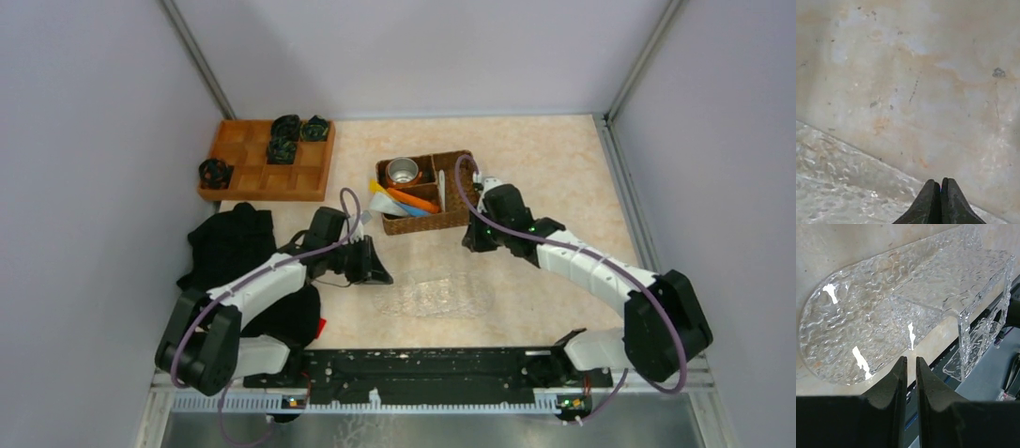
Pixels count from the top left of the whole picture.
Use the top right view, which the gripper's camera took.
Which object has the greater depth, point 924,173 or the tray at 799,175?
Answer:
the tray at 799,175
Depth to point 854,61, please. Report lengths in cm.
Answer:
25.9 centimeters
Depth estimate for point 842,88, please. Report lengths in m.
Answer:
0.265 meters
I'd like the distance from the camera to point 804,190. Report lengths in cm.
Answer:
25.8 centimeters
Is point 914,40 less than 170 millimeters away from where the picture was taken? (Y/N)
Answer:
N
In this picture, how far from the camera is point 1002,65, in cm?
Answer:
21.7 centimeters
